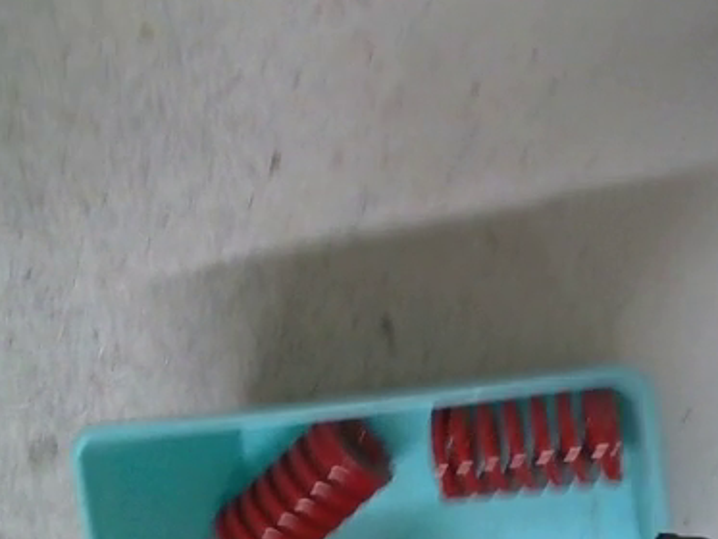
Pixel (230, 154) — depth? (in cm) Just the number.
26
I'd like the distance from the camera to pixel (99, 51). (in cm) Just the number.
28
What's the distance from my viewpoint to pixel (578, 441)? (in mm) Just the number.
189
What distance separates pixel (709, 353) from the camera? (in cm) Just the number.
20
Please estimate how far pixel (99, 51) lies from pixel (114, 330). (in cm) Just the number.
10
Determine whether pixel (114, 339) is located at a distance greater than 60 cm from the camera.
no
